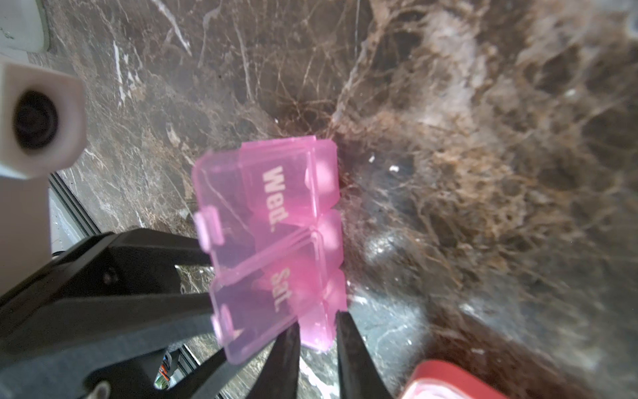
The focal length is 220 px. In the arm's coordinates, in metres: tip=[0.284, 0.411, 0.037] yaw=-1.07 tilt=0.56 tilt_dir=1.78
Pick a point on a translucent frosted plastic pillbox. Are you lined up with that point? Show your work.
Translucent frosted plastic pillbox: at (289, 295)
Where the gripper would land: (322, 320)
Offset right in the image ≈ -0.007 m
Offset up in the image ≈ 0.019 m
Image right, in the arm's axes = (cos(yaw), sin(yaw)) = (cos(-1.07), sin(-1.07)) = (0.480, -0.877)
Image up, in the arm's axes = (-sin(yaw), cos(yaw)) = (0.877, 0.480)
Move = offset right × image right + offset up × image up = -0.007 × (0.480, -0.877) + 0.019 × (0.877, 0.480) = (0.013, 0.015) m
Goal = tip + move = (0.284, 0.411) + (0.013, 0.015) = (0.297, 0.426) m
Distance to move = √(0.013² + 0.015²) = 0.01985 m
Lined up (within 0.02 m)? 0.01985 < 0.02, so yes
